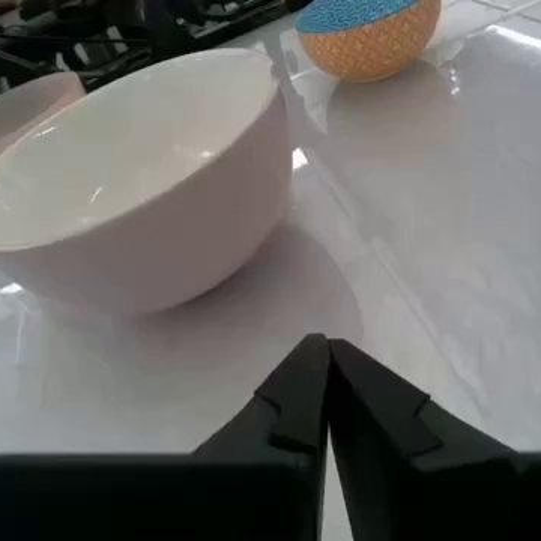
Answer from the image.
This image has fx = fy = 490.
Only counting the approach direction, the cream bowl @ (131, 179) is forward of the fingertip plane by 24.8 cm.
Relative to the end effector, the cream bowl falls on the left.
